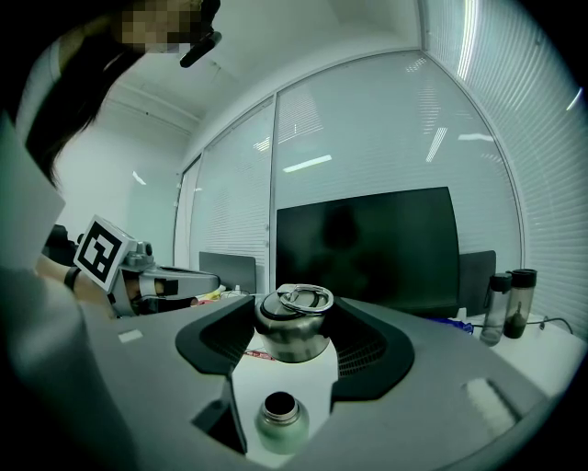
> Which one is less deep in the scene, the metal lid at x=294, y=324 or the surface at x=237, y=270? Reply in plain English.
In this photo, of the metal lid at x=294, y=324 and the surface at x=237, y=270, the one closer to the camera is the metal lid at x=294, y=324.
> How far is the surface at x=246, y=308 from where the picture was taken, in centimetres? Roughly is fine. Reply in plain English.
The camera is separated from the surface at x=246, y=308 by 8 cm.
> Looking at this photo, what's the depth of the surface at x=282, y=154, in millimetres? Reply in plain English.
The surface at x=282, y=154 lies at roughly 788 mm from the camera.
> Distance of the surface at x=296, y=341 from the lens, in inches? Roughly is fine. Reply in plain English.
The surface at x=296, y=341 appears at a camera distance of 3 in.
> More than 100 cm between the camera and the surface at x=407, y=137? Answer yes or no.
no
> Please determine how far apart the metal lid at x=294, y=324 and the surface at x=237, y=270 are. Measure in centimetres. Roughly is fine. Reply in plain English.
In the real scene, the metal lid at x=294, y=324 and the surface at x=237, y=270 are separated by 85 cm, point to point.
